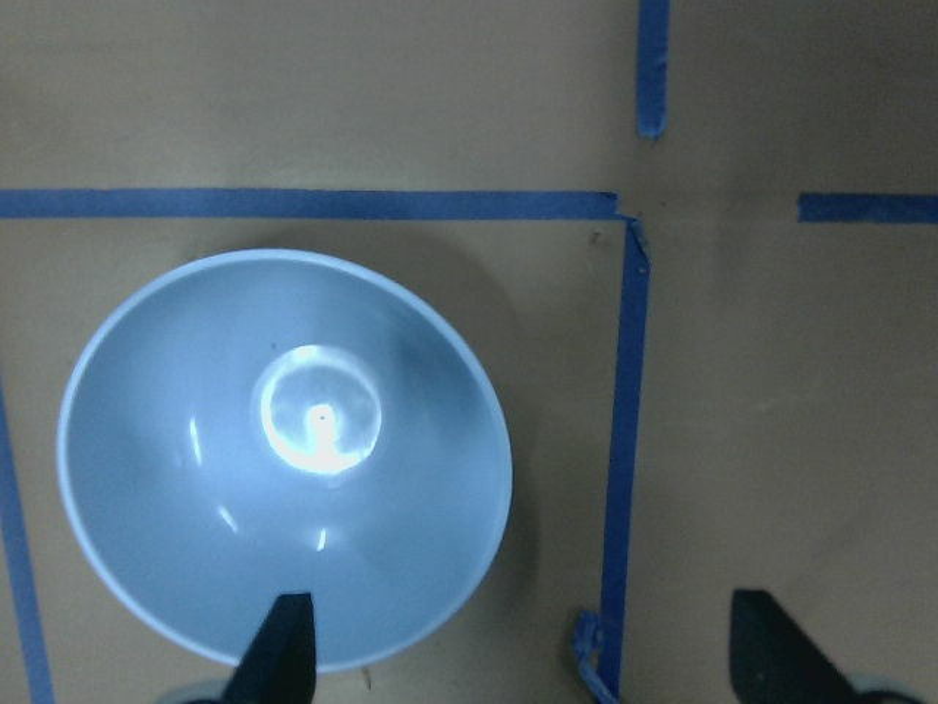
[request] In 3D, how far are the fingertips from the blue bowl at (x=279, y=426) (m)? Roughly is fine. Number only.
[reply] 0.13
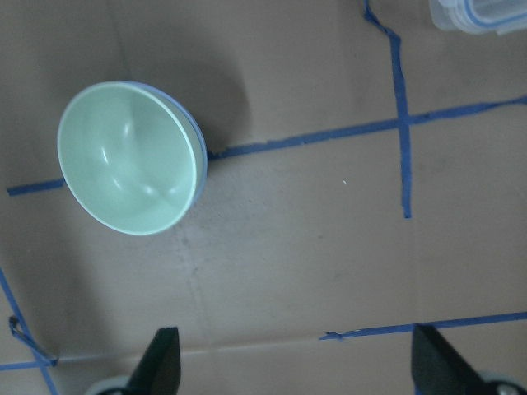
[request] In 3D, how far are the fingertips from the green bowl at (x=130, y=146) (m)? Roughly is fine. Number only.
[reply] 0.29
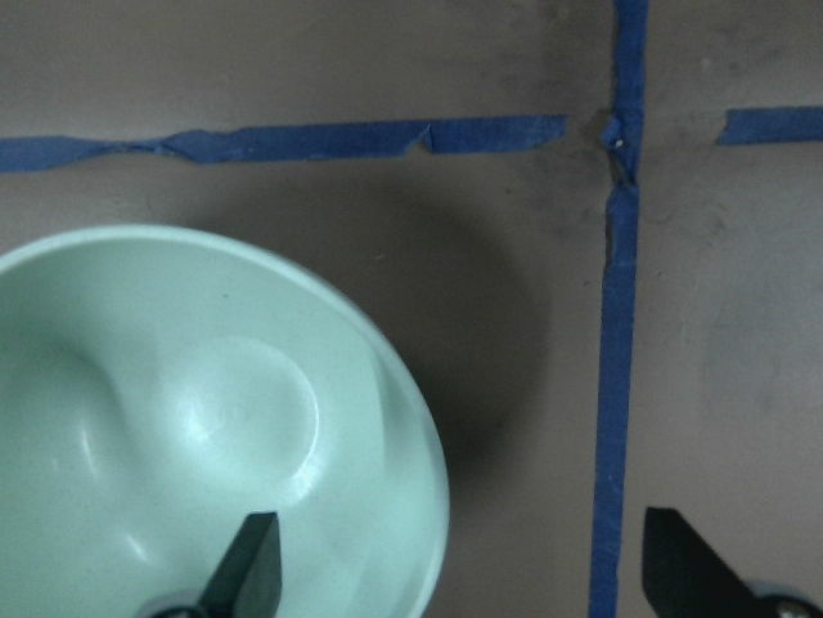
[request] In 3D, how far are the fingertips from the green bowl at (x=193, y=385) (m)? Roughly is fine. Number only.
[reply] 0.09
